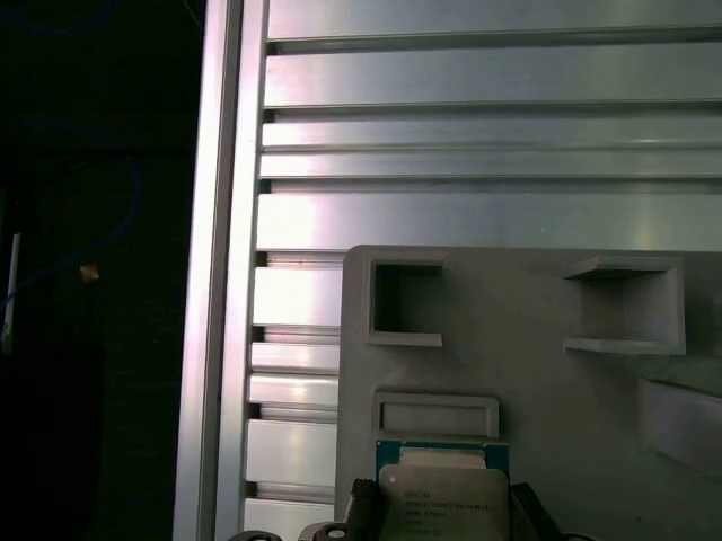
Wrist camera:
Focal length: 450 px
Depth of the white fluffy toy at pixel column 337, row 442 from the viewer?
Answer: I don't see a white fluffy toy.
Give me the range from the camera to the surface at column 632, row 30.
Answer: The z-distance from the camera to the surface at column 632, row 30 is 0.226 m.
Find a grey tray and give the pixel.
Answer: column 530, row 371
